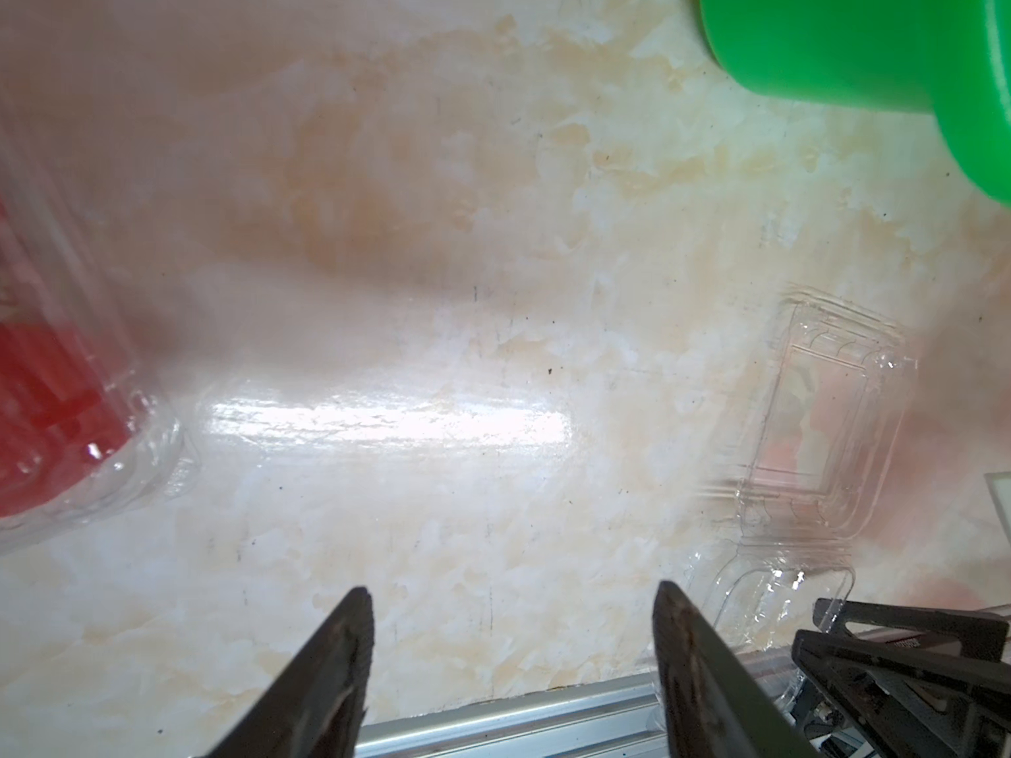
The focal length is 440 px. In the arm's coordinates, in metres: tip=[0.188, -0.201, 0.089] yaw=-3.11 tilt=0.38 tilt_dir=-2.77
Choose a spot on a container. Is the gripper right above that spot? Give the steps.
Container: at (991, 47)
Spot straight below the gripper: (434, 432)
Error right in the image ≈ 0.071 m
Error up in the image ≈ 0.098 m
Image right, in the arm's axes = (cos(yaw), sin(yaw)) = (cos(-3.11), sin(-3.11)) = (-1.000, -0.032)
Image up, in the arm's axes = (-sin(yaw), cos(yaw)) = (0.032, -1.000)
Move = error right × image right + error up × image up = 0.071 × (-1.000, -0.032) + 0.098 × (0.032, -1.000) = (-0.068, -0.100) m
Goal = tip + move = (0.188, -0.201) + (-0.068, -0.100) = (0.120, -0.301) m
Distance to move = √((-0.068)² + (-0.100)²) = 0.121 m
Lined up (within 0.02 m)? 0.121 ≥ 0.02, so no
